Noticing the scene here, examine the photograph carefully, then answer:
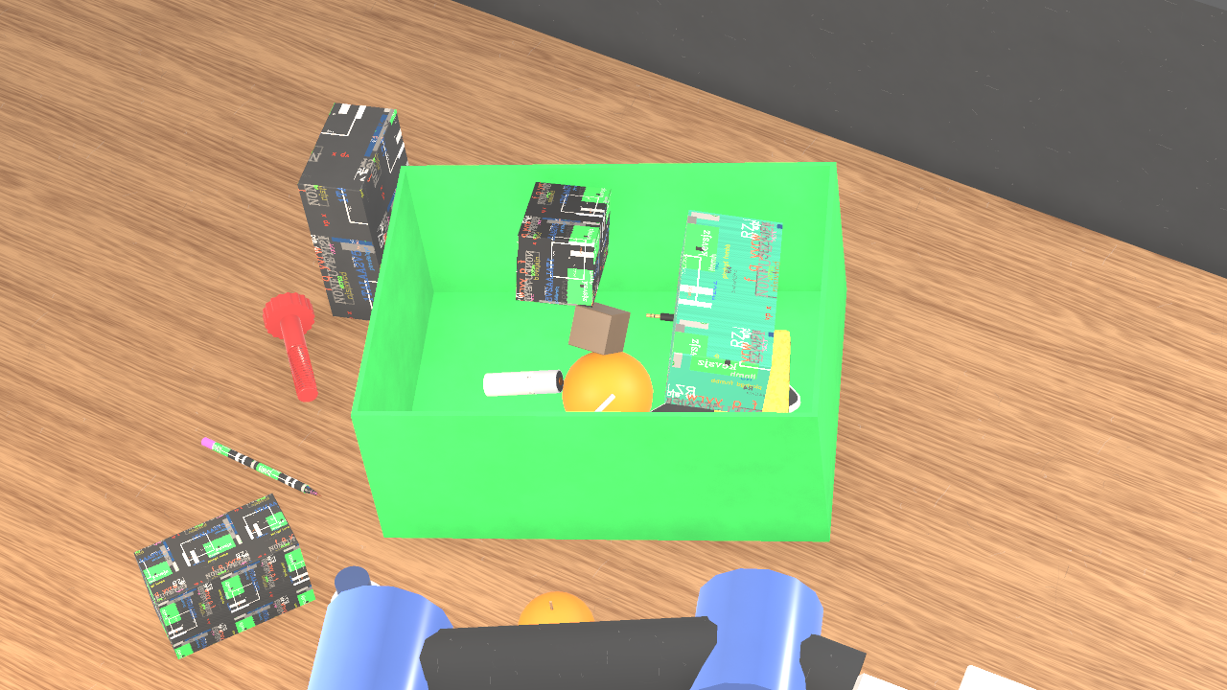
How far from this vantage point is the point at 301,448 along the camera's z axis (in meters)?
2.862

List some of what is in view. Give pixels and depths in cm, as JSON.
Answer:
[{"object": "cube", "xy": [599, 329], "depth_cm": 275.6}]

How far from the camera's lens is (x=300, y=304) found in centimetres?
292.4

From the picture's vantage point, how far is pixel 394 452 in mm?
2687

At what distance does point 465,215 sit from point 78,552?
18.53 inches

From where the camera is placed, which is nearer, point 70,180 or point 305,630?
point 305,630

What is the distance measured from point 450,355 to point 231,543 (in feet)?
1.085

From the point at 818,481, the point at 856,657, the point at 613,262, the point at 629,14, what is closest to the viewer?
the point at 856,657

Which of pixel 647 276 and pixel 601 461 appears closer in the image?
pixel 601 461

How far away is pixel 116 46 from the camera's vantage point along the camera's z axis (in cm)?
326.2

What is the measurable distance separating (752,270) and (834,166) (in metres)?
0.125

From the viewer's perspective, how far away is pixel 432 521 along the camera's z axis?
2.756m

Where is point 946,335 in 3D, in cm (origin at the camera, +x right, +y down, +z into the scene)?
(30.8, -0.8, 286.4)

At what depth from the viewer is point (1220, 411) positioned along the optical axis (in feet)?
9.081

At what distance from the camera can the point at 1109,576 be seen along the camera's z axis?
2.662m

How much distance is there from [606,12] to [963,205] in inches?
16.73

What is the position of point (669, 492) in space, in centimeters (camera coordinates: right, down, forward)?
(4.9, 12.8, 269.0)

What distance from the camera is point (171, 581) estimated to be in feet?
8.752
